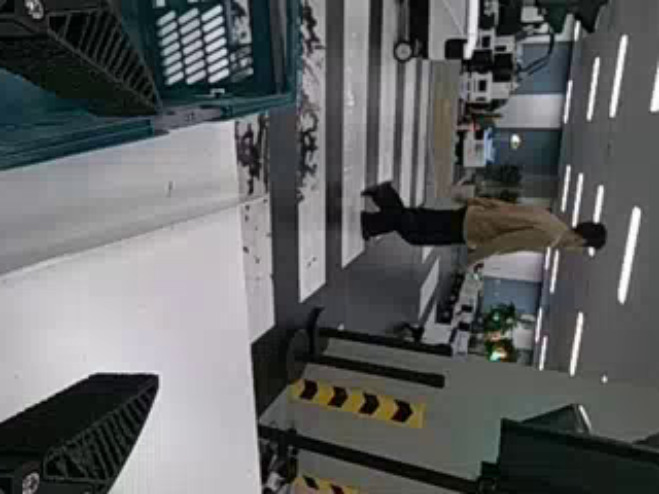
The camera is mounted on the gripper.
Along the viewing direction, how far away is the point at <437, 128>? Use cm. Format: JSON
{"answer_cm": 670.2}
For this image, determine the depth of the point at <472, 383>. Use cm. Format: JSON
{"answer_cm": 276.0}
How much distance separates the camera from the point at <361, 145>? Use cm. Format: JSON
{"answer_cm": 352.1}
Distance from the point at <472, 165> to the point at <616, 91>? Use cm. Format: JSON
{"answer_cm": 264.7}
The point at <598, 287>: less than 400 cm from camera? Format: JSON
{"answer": false}
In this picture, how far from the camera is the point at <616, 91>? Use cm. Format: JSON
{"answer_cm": 719.5}
